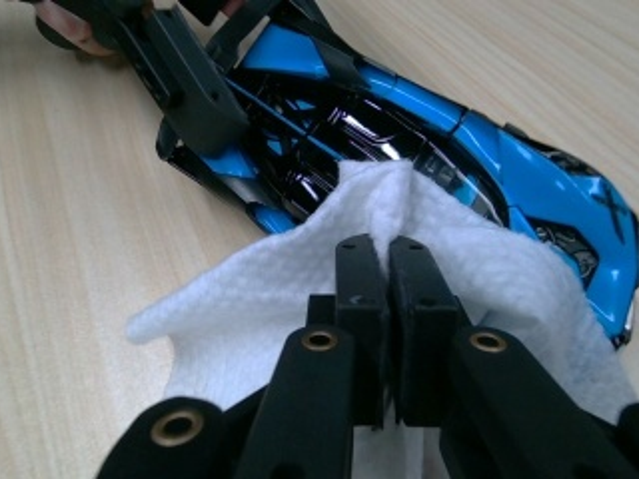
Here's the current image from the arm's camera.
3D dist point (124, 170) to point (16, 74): 106 millimetres
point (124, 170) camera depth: 183 millimetres
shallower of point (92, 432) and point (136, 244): point (92, 432)
